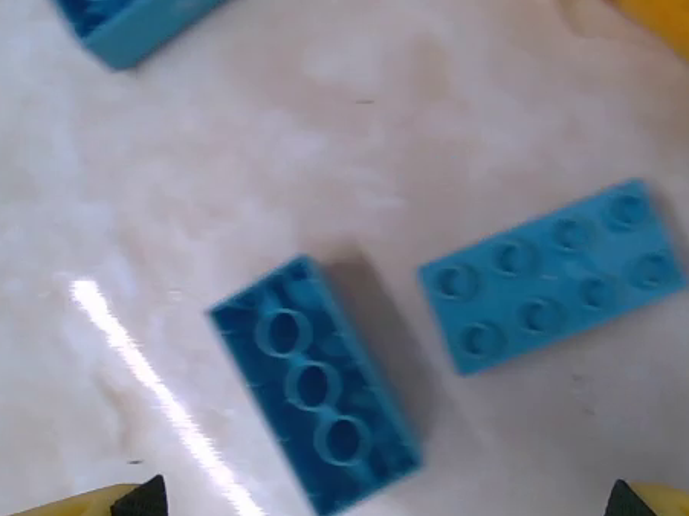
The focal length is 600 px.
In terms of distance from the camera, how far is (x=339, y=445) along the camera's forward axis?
0.155m

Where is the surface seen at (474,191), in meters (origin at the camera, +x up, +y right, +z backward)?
(0.020, 0.039, -0.178)

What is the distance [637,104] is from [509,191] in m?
0.045

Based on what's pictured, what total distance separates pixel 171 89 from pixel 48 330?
0.087 metres

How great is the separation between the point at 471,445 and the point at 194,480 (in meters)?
0.084

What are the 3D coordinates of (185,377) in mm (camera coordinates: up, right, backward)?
(-37, -49, -186)

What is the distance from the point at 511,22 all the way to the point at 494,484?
0.138 meters

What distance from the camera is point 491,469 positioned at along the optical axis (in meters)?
0.167

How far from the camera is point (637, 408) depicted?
162 mm

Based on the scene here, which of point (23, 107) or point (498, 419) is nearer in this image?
point (498, 419)

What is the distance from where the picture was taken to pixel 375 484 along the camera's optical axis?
0.154 metres

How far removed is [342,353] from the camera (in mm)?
159

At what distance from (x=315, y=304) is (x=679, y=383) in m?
0.104

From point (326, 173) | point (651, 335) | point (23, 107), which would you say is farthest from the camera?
point (23, 107)

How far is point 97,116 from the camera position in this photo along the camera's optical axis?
20.3cm

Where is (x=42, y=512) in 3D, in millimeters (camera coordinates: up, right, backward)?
(-34, -40, -81)

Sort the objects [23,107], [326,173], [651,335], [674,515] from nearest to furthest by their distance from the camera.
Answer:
[674,515]
[651,335]
[326,173]
[23,107]

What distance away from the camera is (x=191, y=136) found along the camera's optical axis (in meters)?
0.196

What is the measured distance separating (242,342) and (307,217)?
0.147 ft

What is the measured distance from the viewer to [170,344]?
188mm

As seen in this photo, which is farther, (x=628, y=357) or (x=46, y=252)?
(x=46, y=252)

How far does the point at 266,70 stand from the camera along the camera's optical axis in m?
0.194

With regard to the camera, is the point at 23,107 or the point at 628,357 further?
the point at 23,107
